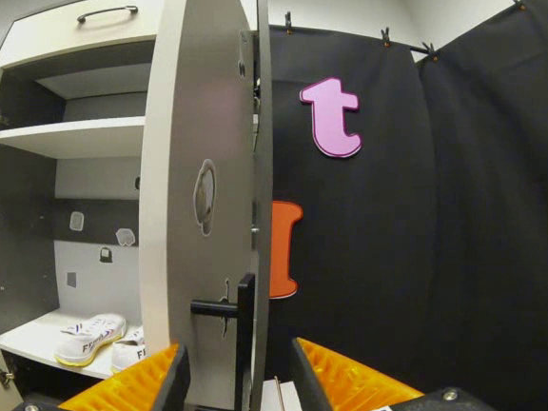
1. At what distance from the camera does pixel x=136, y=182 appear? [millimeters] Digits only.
669
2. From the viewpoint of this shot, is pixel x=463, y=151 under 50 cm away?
no
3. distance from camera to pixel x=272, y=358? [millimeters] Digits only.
823
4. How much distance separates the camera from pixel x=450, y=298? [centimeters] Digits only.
80
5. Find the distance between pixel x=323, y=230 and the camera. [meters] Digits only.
0.86
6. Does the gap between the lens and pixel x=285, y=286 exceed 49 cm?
yes
